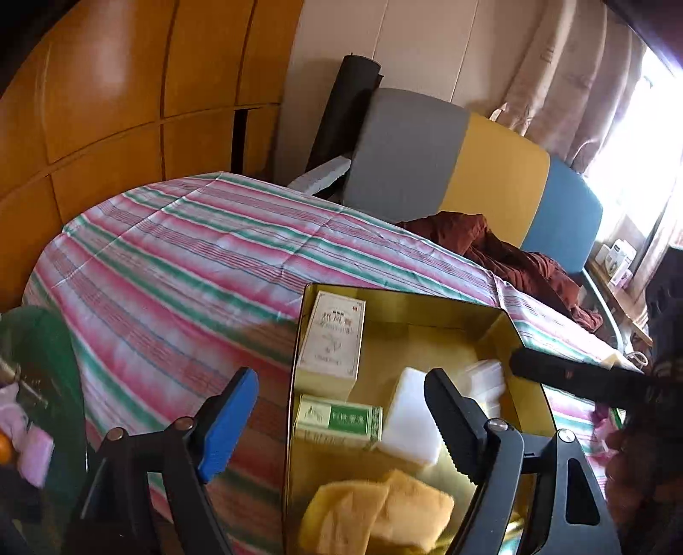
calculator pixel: No calculator in view.
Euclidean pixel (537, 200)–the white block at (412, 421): 99.5 centimeters.
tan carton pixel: (333, 342)
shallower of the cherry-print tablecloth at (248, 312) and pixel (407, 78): Not in the image.
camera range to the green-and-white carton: 19.3 centimeters.
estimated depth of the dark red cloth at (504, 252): 56.8 centimeters.
